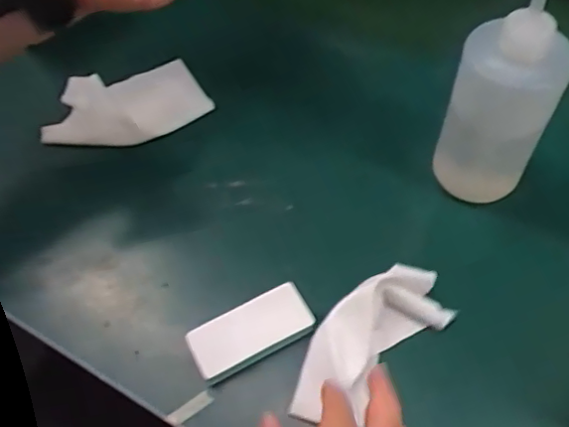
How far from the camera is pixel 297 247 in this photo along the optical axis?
54.3 centimetres

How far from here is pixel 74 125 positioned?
0.550m

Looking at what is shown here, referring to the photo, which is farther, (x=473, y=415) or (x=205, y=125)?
(x=205, y=125)

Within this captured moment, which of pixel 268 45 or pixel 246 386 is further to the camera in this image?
pixel 268 45

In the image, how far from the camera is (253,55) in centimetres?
75.7

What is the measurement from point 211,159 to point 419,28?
1.439 ft

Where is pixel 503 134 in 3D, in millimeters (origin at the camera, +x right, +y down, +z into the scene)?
(163, -59, 426)

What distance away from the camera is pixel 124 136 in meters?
0.544

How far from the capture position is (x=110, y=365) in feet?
1.404

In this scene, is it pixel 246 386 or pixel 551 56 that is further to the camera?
pixel 246 386

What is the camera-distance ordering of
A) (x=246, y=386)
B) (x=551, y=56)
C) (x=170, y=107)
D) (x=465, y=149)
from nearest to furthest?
1. (x=551, y=56)
2. (x=246, y=386)
3. (x=465, y=149)
4. (x=170, y=107)

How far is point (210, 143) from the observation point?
54.0 cm

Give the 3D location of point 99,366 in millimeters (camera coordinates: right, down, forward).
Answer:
(-138, 114, 426)

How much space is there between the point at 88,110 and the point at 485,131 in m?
0.365

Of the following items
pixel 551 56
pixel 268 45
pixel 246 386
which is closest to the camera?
pixel 551 56

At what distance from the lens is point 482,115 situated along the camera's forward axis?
0.428m

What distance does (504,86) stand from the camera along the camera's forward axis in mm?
394

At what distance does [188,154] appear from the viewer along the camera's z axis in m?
0.536

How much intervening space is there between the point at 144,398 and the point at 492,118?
0.327 m

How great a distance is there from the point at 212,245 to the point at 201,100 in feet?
0.472

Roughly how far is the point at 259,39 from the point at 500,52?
1.349 ft

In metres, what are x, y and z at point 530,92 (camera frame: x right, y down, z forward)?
(0.167, -0.082, 0.388)

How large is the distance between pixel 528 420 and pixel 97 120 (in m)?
0.448
